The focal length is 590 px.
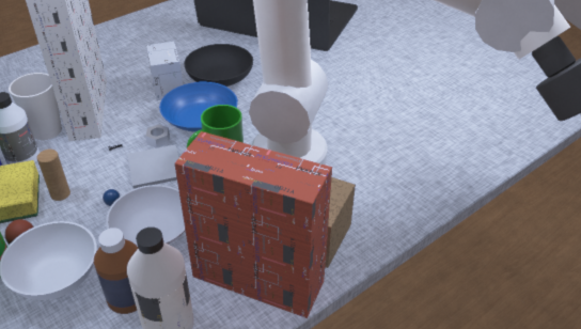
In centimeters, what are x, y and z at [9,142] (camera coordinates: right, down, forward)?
(-47.0, -3.6, 95.6)

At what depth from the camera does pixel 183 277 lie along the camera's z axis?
2.271 feet

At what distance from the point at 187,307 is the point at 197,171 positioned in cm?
17.8

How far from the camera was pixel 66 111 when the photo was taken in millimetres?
1007

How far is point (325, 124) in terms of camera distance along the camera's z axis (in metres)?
1.093

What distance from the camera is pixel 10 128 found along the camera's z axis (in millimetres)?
940

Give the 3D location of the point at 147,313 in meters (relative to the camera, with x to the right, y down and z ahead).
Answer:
(-0.172, 0.179, 0.700)

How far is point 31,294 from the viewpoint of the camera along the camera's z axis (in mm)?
744

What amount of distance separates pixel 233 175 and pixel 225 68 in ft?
1.980

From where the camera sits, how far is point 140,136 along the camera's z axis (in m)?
1.063

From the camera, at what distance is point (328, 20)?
1225 millimetres

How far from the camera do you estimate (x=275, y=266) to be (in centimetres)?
73.3

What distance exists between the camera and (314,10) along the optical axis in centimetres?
121.9

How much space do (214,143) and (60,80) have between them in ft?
1.332

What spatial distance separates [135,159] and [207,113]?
151 mm

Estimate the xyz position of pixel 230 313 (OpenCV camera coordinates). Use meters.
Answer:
(-0.081, 0.199, 0.782)
